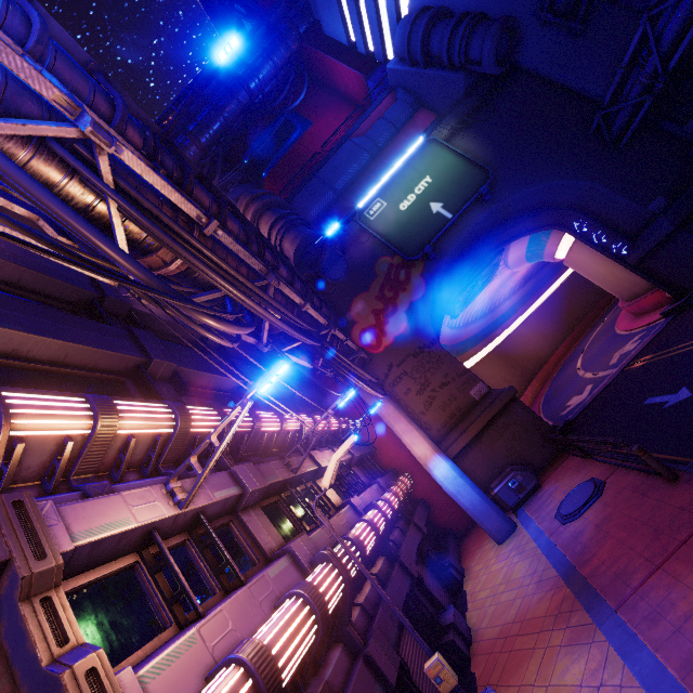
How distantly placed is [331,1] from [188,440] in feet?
135

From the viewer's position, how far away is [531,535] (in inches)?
512

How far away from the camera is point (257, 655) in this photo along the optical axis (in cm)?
443

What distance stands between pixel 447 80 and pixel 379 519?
1070 inches

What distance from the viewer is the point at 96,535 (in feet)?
15.8

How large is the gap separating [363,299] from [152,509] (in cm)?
1867

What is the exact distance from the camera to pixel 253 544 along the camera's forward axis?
310 inches

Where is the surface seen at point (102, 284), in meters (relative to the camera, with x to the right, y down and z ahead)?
(-7.91, -2.02, 11.22)

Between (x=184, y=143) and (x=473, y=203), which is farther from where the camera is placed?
(x=184, y=143)

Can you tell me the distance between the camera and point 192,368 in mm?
11555

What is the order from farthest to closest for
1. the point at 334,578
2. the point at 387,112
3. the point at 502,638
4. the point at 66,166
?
1. the point at 387,112
2. the point at 502,638
3. the point at 334,578
4. the point at 66,166

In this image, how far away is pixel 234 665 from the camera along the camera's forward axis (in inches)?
169

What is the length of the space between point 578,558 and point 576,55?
2721cm

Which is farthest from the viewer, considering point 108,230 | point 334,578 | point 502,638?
point 502,638

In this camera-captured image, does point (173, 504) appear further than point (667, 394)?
No

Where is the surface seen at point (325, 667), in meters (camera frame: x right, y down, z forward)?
(-0.39, 5.95, 6.42)

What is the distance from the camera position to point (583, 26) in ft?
65.8

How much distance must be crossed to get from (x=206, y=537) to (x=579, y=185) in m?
26.0

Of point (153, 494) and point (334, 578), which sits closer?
point (153, 494)

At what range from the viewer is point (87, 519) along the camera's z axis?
489 cm

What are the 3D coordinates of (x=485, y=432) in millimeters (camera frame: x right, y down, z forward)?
(7579, 4689, 18875)

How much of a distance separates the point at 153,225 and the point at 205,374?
7636 mm

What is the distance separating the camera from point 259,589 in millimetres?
6199
